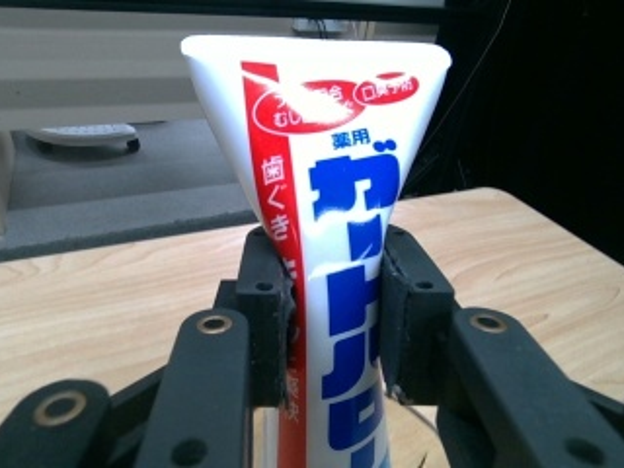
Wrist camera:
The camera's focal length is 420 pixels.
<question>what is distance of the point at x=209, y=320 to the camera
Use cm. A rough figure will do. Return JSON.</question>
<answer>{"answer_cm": 7}</answer>
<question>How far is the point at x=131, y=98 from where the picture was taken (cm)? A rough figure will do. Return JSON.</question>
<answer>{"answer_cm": 121}</answer>
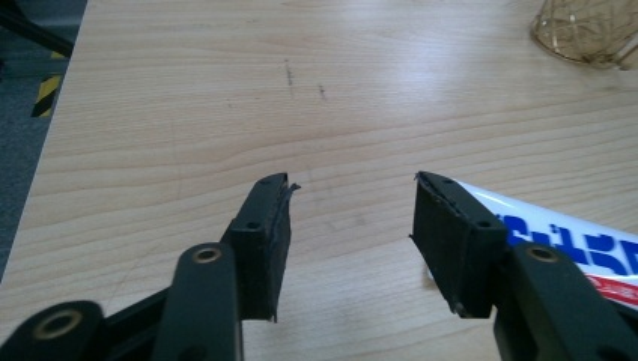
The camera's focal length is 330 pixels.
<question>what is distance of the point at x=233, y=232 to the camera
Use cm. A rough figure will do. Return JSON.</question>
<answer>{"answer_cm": 7}</answer>
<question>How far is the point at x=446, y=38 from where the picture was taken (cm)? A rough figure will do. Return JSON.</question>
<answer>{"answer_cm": 28}</answer>
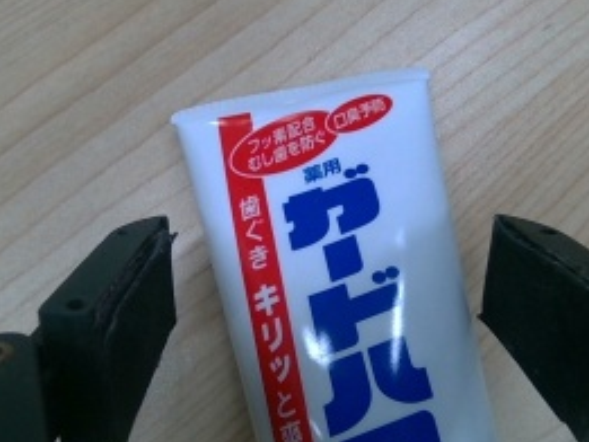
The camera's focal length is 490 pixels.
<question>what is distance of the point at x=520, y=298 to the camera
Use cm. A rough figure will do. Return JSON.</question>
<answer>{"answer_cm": 9}</answer>
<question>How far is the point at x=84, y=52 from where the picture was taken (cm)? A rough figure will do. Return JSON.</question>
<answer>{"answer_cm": 13}</answer>
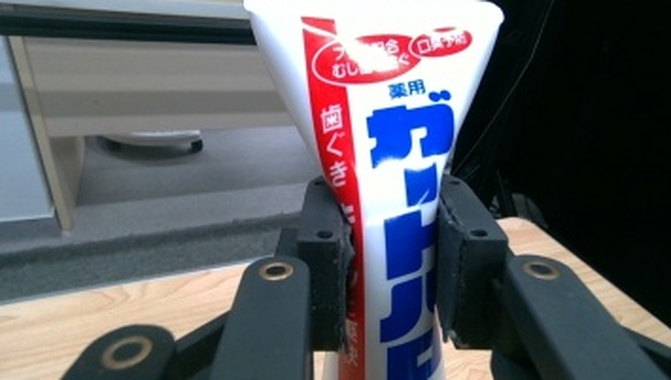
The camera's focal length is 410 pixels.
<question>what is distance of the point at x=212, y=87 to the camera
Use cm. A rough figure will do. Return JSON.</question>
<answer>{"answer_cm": 131}</answer>
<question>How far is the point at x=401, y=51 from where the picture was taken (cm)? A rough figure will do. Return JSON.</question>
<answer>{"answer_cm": 8}</answer>
